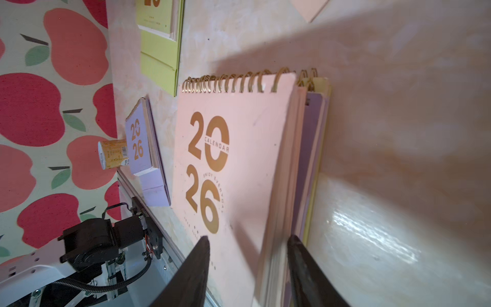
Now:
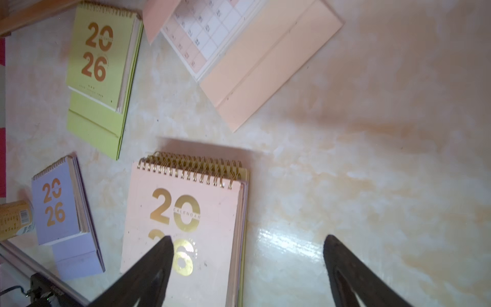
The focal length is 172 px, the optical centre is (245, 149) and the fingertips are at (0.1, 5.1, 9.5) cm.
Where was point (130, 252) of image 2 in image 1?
[176, 186]
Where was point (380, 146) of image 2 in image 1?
out of view
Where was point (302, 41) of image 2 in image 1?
out of view
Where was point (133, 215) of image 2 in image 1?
[178, 147]
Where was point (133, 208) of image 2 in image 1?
[178, 139]
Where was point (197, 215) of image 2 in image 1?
[225, 146]
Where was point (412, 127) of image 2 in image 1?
out of view
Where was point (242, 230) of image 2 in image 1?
[303, 178]
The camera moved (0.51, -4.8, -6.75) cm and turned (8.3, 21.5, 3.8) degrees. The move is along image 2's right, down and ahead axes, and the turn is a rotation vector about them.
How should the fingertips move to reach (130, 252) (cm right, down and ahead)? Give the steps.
Same point in image 1: (176, 186)
Lens distortion: small
Corrected for the turn = (176, 186) rotated by (-8.3, -21.5, -3.8) degrees = (80, 237)
Shift in x = 80 − 130 = -50 px
Pixels from centre = 80 − 245 = -165 px
Depth = (focal length × move right − pixels from centre × move ahead) / shift = (172 × 0.51 − (-165) × (-6.75)) / (-50) = (87.72 − 1113.75) / (-50) = -1026.03 / (-50) = 20.5 cm
Right of the camera ≈ -13.8 cm
Down from the camera ≈ 11.5 cm
Offset = (right, down, depth) − fingertips = (-13.8, 11.5, 20.5) − (0.1, 5.1, 9.5) = (-13.9, 6.4, 11.0) cm
Would the fingertips close on that exact spot? no
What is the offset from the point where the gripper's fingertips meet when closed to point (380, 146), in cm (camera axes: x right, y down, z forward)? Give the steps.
Same point in image 1: out of view, so can't triangulate
Depth by eye ≈ 16.1 cm
Right of the camera = (x − centre x) × depth / focal length = (380 − 245) × 16.1 / 172 = 12.6 cm
Down from the camera = (y − centre y) × depth / focal length = (146 − 149) × 16.1 / 172 = -0.3 cm
Offset = (right, down, depth) − fingertips = (12.6, -0.3, 16.1) − (0.1, 5.1, 9.5) = (12.5, -5.4, 6.6) cm
Would the fingertips close on that exact spot? no
